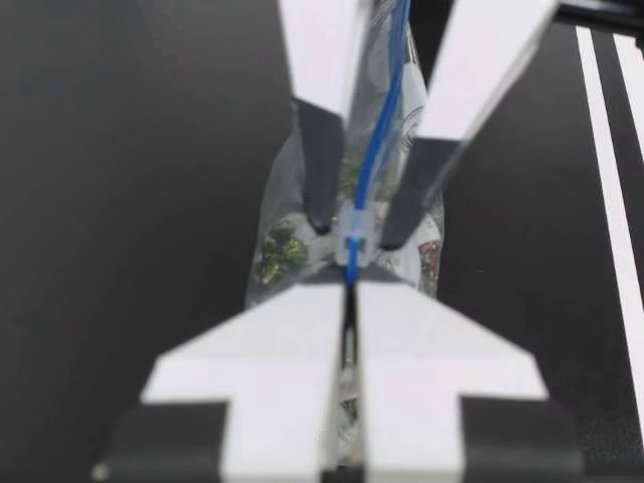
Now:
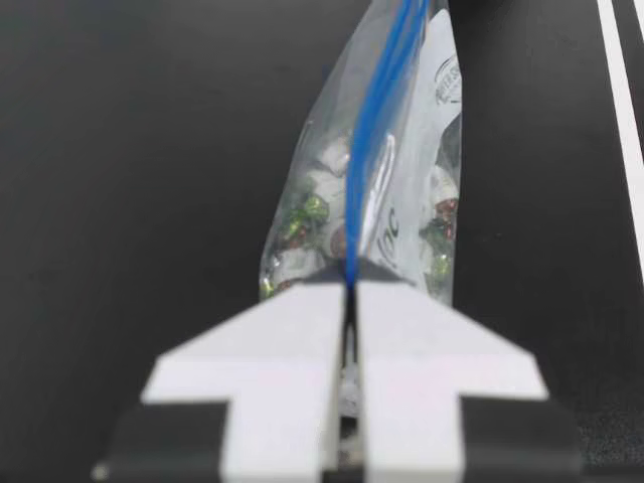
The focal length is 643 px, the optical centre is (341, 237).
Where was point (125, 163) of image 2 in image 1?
[107, 203]
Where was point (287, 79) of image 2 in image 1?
[270, 117]
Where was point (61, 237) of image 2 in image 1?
[41, 281]
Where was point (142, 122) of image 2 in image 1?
[124, 161]
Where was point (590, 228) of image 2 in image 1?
[572, 265]
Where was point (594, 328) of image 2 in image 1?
[577, 367]
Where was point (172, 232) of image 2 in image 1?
[154, 274]
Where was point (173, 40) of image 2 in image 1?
[156, 78]
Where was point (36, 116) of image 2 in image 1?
[18, 156]
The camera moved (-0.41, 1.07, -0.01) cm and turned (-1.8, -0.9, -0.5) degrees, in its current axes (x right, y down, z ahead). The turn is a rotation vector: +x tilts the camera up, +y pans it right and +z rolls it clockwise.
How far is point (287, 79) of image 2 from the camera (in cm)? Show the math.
Same point in image 1: (270, 117)
Lens distortion: small
With the camera's turn undone = (270, 117) rotated by (1.8, 0.9, 0.5) degrees = (281, 96)
Shift in y = 96 - 79 = 17 px
Pixels from centre = 96 - 237 = -141 px
Depth = (focal length * move down - pixels from centre * move ahead) / shift = (643 * 1.07 - (-141) * (-0.01)) / 17 = (688.01 - 1.41) / 17 = 686.6 / 17 = 40.4 cm
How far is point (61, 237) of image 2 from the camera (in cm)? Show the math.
Same point in image 1: (41, 281)
Lens distortion: small
With the camera's turn undone = (41, 281) rotated by (1.8, 0.9, 0.5) degrees = (53, 258)
Shift in y = 258 - 237 = 21 px
Pixels from centre = 258 - 237 = 21 px
Depth = (focal length * move down - pixels from centre * move ahead) / shift = (643 * 1.07 - 21 * (-0.01)) / 21 = (688.01 - (-0.21)) / 21 = 688.22 / 21 = 32.8 cm
